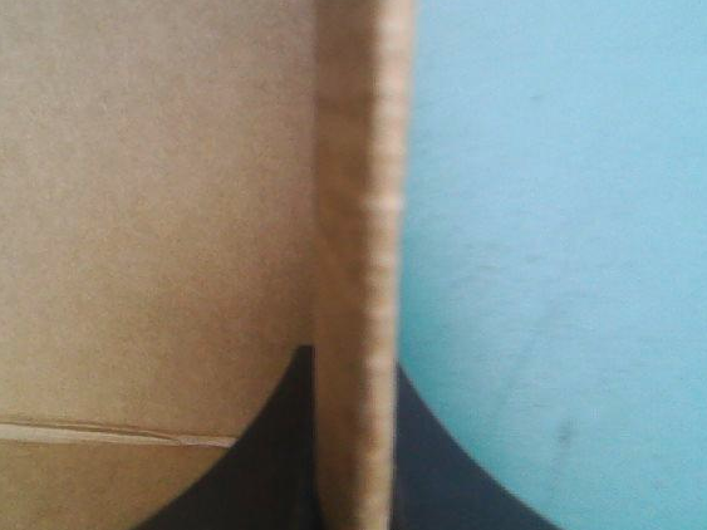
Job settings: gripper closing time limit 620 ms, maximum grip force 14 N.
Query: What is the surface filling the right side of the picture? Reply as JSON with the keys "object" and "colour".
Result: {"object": "flat surface", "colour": "light blue"}
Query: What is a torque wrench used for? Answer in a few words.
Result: Tightening bolts to a set torque
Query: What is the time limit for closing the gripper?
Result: The gripper closing time limit is 620 ms.
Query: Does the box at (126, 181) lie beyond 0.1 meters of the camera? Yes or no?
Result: Yes.
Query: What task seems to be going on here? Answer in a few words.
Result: Gripping a cardboard edge or flap
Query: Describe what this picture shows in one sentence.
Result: A close-up of a brown cardboard edge running down the middle, with brown cardboard on the left, a light blue surface on the right, and dark gripper parts at the bottom.
